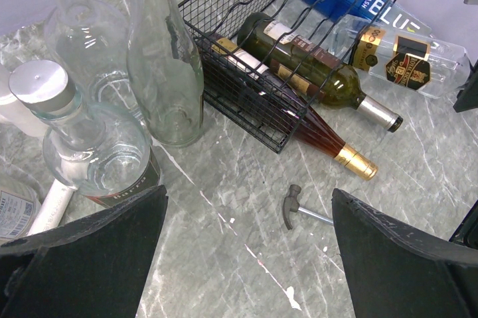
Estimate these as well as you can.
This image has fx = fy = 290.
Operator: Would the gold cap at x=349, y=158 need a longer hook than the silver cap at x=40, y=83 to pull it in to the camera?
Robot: yes
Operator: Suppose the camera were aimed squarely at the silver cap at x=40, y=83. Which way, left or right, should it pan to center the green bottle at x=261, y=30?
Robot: right
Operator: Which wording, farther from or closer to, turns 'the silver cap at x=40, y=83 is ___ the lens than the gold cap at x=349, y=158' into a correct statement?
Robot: closer to
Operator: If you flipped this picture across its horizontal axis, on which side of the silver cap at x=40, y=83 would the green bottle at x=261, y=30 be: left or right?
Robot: right
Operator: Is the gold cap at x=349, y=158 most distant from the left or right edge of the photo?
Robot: left
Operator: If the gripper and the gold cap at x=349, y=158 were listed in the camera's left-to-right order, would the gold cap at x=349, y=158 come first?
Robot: no
